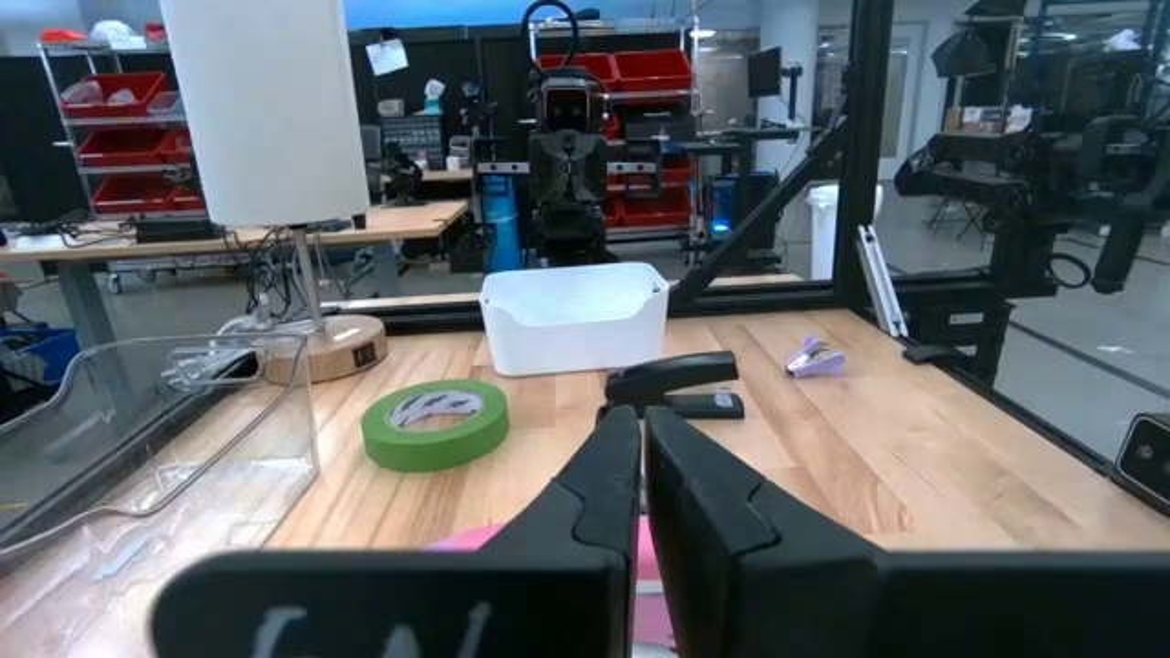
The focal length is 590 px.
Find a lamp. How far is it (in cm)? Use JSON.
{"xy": [258, 48], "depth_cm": 52.1}
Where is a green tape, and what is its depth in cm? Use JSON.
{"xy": [399, 448], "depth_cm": 45.1}
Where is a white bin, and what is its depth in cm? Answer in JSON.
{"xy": [534, 302], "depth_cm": 70.5}
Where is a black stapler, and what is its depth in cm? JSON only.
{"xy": [640, 386], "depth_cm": 52.2}
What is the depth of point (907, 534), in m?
0.362
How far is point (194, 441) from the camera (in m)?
0.521
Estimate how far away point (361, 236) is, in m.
1.976
